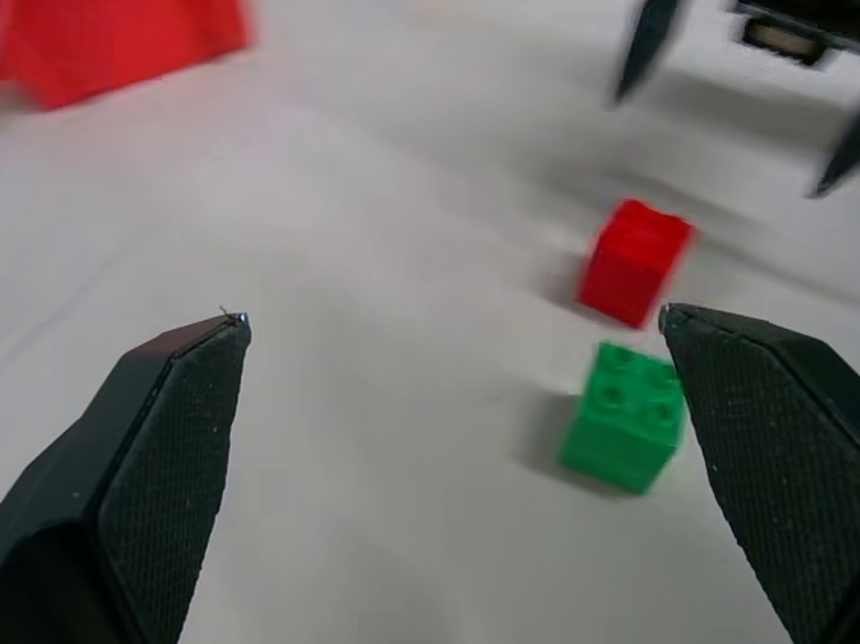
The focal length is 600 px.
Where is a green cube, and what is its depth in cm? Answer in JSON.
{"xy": [625, 431], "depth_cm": 16.9}
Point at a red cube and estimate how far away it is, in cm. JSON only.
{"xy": [642, 241], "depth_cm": 22.4}
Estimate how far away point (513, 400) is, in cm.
22.0
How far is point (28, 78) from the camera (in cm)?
34.1
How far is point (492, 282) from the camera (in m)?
0.26
